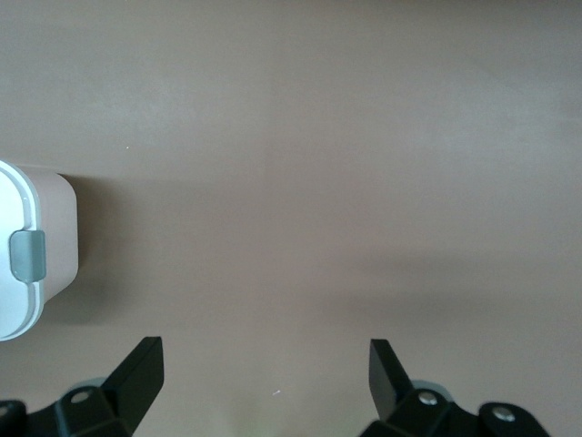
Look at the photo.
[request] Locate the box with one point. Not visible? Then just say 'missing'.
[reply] <24, 265>
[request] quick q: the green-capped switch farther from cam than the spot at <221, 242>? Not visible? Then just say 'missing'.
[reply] missing
